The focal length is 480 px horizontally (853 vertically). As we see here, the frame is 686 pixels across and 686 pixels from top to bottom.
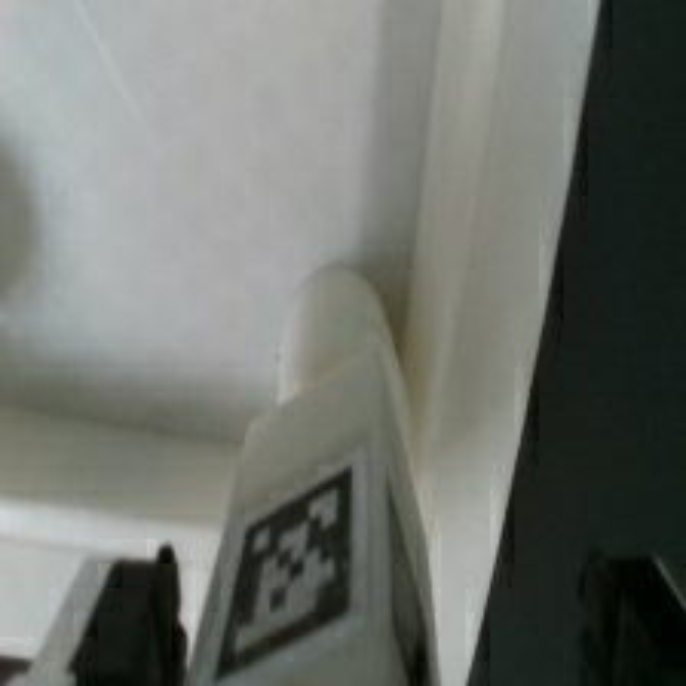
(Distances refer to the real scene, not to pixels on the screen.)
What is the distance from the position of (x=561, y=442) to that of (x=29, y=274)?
6.36 inches

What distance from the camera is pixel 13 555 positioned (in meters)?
0.117

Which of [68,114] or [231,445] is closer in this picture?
[68,114]

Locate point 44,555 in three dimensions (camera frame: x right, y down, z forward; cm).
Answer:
(-7.4, 3.0, 11.8)

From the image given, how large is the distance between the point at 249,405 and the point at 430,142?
6.7 cm

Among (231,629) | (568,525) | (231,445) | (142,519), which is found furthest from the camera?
(568,525)

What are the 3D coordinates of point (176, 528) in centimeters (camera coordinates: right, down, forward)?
(-4.3, 2.7, 12.1)

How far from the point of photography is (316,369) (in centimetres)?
11.4

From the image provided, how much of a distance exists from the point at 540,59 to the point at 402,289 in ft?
0.168

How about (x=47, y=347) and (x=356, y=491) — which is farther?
(x=47, y=347)

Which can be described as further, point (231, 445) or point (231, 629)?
point (231, 445)

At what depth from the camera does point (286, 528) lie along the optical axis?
8.0cm

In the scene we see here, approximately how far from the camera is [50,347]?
13.3 cm

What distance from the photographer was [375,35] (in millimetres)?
125

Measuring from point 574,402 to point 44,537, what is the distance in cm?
15.4

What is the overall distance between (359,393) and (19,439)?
0.317ft

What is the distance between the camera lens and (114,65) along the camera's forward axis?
0.119 m

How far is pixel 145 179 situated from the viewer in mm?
126

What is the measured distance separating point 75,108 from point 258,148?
1.77 inches

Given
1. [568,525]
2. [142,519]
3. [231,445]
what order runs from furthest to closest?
[568,525] > [231,445] > [142,519]

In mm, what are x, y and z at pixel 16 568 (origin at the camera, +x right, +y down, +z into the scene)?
(-81, 32, 118)

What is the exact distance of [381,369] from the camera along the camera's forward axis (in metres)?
0.098

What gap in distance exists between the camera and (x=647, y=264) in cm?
15.2
